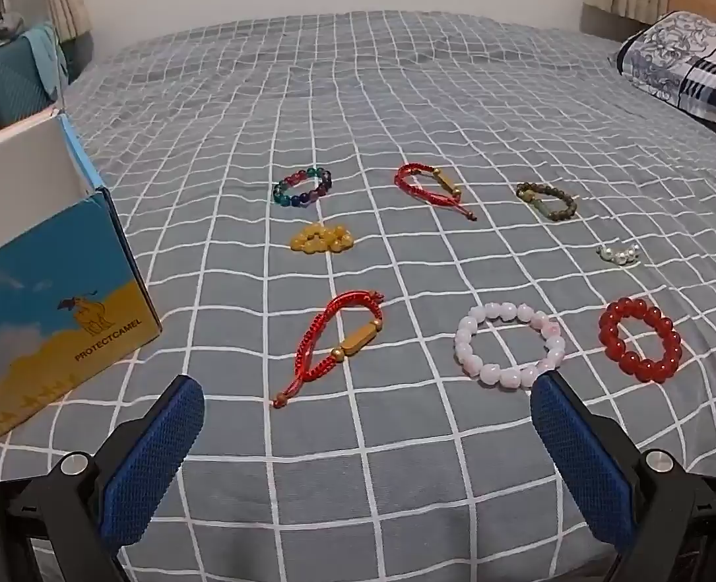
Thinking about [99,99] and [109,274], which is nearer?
[109,274]

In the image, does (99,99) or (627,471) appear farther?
(99,99)

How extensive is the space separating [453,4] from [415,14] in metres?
0.168

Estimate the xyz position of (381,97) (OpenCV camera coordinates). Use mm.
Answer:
(39, -331, 639)

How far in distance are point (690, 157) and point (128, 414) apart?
77.5 cm

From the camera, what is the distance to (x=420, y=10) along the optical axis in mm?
1056

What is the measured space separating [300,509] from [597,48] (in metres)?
1.397

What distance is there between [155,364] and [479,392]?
7.84 inches

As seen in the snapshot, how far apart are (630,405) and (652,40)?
1141mm

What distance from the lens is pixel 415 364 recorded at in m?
0.238

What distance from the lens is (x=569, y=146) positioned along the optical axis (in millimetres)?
475

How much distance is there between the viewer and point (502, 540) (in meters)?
0.167

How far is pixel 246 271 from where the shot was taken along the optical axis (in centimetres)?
30.0

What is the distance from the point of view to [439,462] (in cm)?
19.0

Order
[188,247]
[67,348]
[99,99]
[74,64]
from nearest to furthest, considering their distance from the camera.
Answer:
[67,348]
[188,247]
[99,99]
[74,64]

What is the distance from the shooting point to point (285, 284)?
0.966ft

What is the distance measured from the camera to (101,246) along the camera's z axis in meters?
0.195

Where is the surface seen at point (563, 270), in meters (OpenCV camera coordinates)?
(0.164, -0.015, 0.294)

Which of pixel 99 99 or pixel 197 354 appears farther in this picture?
pixel 99 99

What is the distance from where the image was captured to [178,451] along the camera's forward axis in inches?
3.70

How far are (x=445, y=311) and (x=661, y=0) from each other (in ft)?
5.119

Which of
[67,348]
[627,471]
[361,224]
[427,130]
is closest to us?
[627,471]

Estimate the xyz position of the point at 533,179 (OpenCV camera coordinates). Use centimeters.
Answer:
(19.1, -12.0, 40.2)
